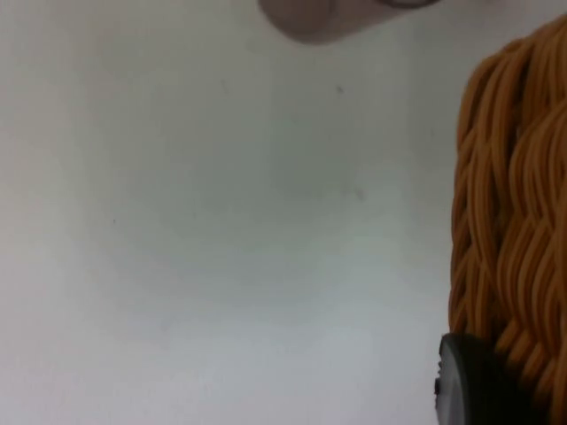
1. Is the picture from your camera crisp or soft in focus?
It is soft and somewhat blurry, especially towards the top.
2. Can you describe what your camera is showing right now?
I see a mostly bare, pale surface with a few small dark specks on it. An orange-brown woven item fills the right edge, with something dark below it at the bottom right corner. A blurry mauve-brown object is partly in view at the top.
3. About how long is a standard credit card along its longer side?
A standard credit card is about 8.6 centimetres long.
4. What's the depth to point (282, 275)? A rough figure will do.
About 0.30 m
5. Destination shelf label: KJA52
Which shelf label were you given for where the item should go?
The shelf label is KJA52.
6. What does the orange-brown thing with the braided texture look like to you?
It looks like part of a woven wicker basket.
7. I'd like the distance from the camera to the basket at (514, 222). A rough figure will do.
About 0.09 m
